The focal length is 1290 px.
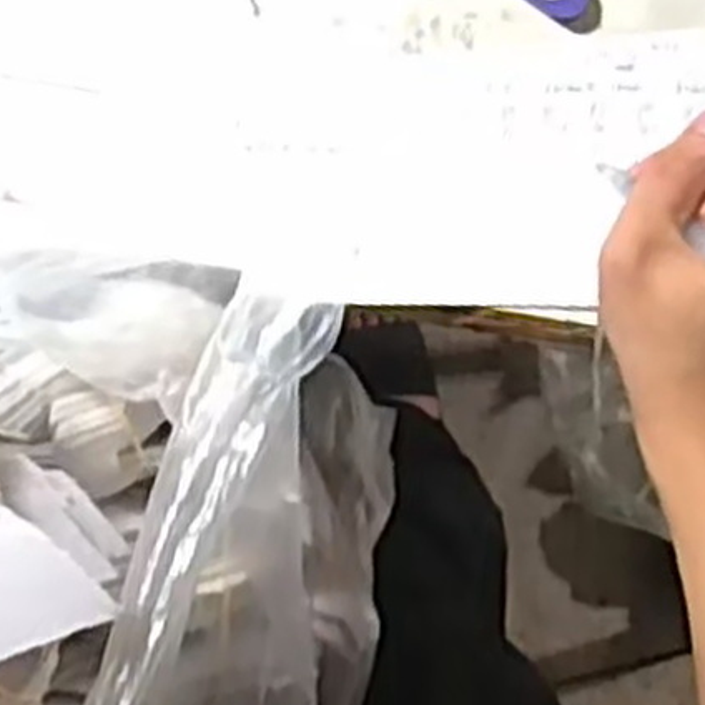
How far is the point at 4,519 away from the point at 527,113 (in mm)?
252

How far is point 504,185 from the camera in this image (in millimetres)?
492

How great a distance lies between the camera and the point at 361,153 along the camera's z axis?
19.38 inches

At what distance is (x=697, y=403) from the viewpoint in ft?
1.43

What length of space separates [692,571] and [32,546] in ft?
0.71

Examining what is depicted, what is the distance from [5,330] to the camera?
1.418 ft

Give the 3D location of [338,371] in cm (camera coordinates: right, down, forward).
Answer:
(-0.6, 0.8, 65.5)

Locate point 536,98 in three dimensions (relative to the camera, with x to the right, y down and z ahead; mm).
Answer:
(72, -99, 494)

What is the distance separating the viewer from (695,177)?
1.397 feet

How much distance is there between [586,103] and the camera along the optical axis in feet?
1.62

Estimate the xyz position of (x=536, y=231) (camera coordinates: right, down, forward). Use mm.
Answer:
(70, -46, 488)

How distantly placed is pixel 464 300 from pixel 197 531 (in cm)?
15.7

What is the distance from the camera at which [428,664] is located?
1.968 ft

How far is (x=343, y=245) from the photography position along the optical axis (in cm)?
48.6

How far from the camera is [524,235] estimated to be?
48.7 centimetres
